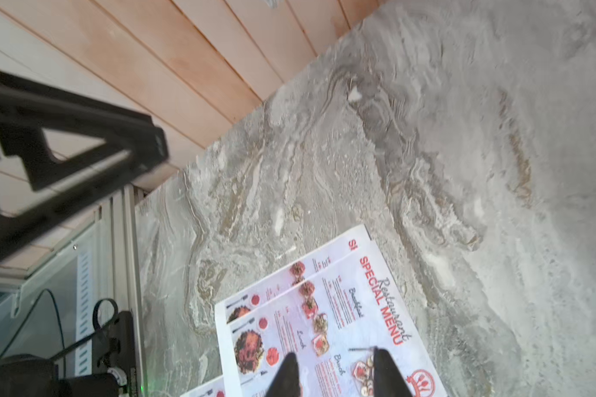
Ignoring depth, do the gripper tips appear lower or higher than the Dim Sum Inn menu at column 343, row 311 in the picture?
In the picture, the gripper tips appear lower than the Dim Sum Inn menu at column 343, row 311.

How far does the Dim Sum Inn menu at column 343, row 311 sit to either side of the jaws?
It's 0.2 cm right.

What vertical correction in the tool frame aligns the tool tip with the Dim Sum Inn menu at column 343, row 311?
Move the gripper 13.2 cm down.

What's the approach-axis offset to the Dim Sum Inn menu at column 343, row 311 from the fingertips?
Approximately 15.1 cm.

